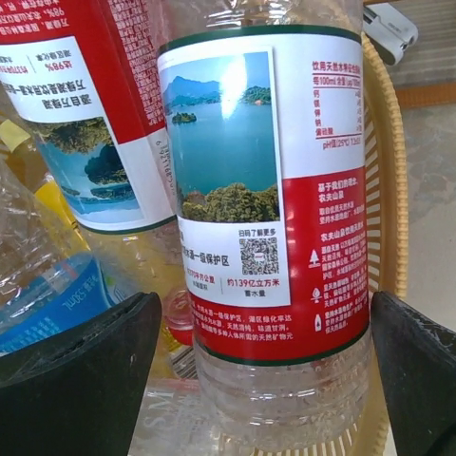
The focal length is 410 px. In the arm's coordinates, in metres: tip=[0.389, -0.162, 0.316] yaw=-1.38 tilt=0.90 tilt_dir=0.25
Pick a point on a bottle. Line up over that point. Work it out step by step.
Bottle: pixel (260, 61)
Going straight down, the gripper lands at: (264, 298)
Error right in the image: about 0.004 m
Error up in the image: about 0.063 m
Image right, in the arm's axes = (cos(yaw), sin(yaw)) = (cos(-1.38), sin(-1.38)) = (0.190, -0.982)
Image up, in the arm's axes = (-sin(yaw), cos(yaw)) = (0.982, 0.190)
Move = error right * image right + error up * image up = 0.004 * (0.190, -0.982) + 0.063 * (0.982, 0.190) = (0.063, 0.008) m
New position = tip + move = (0.389, -0.162) + (0.063, 0.008) = (0.452, -0.154) m
Length of the move = sqrt(0.063^2 + 0.008^2) = 0.064 m
Already lined up (within 0.02 m)? 0.064 >= 0.02, so no
